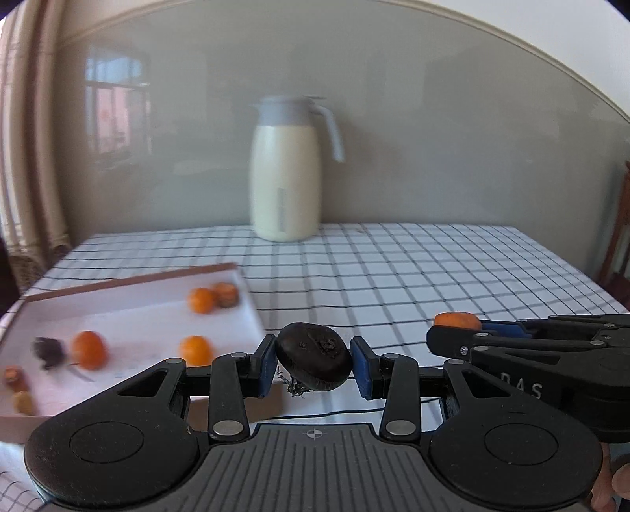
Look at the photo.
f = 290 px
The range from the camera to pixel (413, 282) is 43.2 cm.
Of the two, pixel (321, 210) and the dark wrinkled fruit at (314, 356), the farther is pixel (321, 210).
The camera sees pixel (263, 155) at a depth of 47.9 cm.
